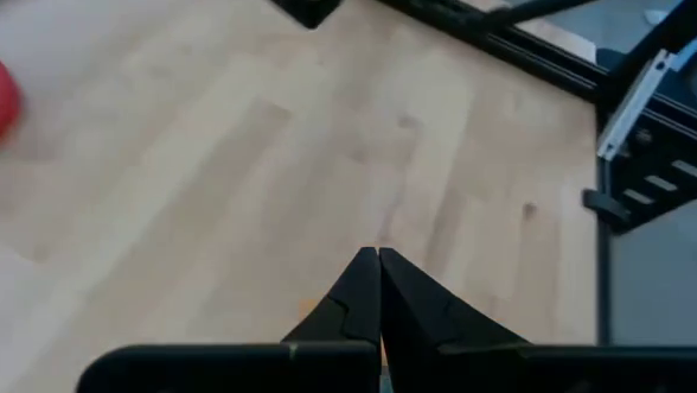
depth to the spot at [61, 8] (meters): 0.427
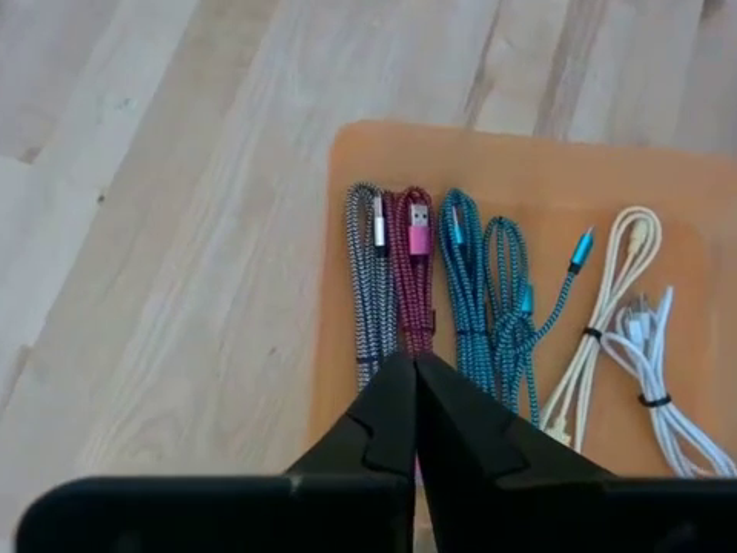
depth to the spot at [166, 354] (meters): 0.279
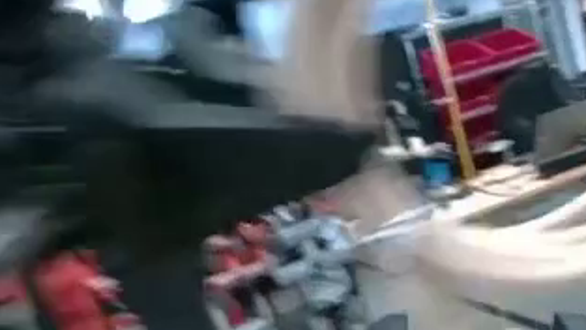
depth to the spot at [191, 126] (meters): 0.174
